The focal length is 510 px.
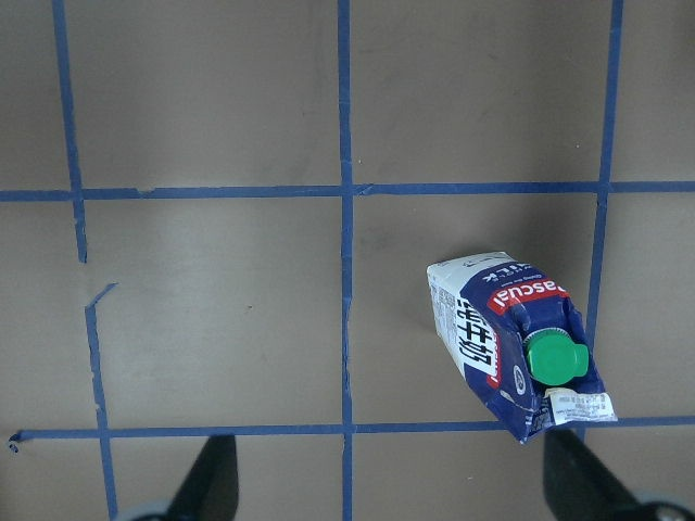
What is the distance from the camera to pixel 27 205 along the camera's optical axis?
458 millimetres

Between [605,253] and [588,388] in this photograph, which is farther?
[605,253]

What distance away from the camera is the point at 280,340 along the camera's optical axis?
48.7 centimetres

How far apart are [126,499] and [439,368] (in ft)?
1.140

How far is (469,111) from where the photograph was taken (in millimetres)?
449

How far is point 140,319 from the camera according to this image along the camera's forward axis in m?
0.481

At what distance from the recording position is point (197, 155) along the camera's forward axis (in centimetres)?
45.2

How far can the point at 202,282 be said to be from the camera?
475 millimetres

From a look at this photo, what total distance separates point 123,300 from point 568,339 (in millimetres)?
387

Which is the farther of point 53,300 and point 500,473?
point 500,473

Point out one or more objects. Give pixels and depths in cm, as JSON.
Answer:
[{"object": "carton", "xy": [510, 337], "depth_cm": 30.2}]

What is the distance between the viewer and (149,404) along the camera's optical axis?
0.497 m

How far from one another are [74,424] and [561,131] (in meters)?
0.544

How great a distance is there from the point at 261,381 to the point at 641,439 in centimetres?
39.3

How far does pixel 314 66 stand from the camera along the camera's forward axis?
17.30 inches

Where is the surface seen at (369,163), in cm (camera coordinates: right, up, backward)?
(1.8, 8.8, -45.7)

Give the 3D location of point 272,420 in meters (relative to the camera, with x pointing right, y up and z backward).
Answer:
(-0.077, -0.160, -0.503)

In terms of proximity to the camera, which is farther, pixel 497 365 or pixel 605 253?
pixel 605 253
